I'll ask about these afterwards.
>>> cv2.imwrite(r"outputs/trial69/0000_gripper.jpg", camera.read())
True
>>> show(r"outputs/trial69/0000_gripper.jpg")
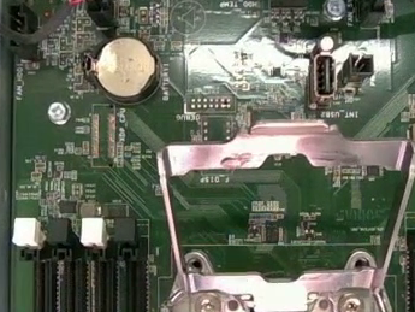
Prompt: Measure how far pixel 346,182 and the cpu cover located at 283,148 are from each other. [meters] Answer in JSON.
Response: {"estimate_m": 0.025}

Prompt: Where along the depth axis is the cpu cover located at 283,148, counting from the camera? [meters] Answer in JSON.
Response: {"estimate_m": 0.156}

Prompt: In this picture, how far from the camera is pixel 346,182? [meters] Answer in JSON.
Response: {"estimate_m": 0.159}

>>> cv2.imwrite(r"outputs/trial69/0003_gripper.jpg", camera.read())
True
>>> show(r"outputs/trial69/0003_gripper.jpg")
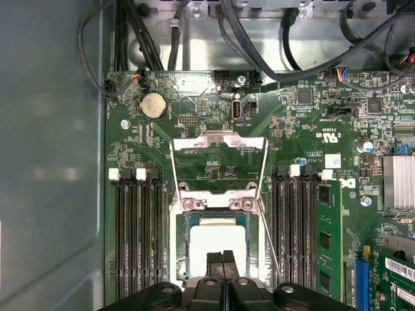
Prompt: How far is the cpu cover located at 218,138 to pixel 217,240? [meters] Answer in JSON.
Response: {"estimate_m": 0.079}

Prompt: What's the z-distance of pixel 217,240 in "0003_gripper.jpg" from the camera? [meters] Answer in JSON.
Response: {"estimate_m": 0.197}

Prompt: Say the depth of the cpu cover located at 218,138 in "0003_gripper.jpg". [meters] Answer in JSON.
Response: {"estimate_m": 0.205}

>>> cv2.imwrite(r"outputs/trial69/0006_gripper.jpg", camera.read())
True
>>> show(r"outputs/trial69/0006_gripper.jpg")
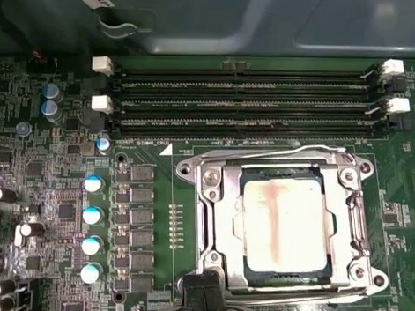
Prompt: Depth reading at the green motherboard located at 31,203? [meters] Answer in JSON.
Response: {"estimate_m": 0.163}

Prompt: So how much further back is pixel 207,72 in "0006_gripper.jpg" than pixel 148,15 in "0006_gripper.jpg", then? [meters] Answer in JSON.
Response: {"estimate_m": 0.026}

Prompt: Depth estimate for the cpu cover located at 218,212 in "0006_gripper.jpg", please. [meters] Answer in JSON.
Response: {"estimate_m": 0.169}

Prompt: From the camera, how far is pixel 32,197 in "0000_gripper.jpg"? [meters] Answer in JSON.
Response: {"estimate_m": 0.166}

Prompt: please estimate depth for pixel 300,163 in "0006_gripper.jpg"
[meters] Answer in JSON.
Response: {"estimate_m": 0.180}

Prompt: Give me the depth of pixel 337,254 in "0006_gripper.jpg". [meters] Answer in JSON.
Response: {"estimate_m": 0.171}

